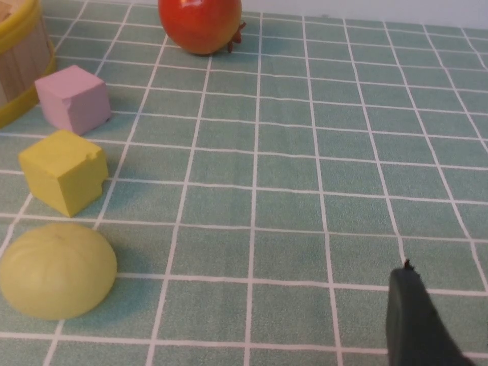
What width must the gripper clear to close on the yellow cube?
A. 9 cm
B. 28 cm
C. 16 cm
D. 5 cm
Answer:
D
